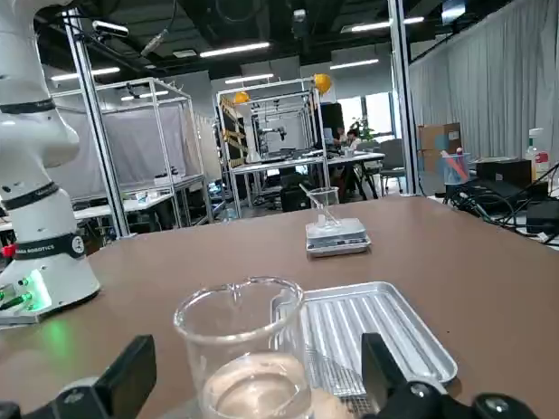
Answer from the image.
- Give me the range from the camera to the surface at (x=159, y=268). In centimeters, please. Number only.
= 90.1
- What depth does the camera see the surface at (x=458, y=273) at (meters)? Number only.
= 0.603
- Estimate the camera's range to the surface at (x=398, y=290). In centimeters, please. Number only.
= 57.7
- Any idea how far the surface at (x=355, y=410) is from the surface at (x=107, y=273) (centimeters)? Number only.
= 78.8
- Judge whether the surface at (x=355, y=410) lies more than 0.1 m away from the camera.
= yes
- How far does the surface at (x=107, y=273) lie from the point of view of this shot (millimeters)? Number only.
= 917
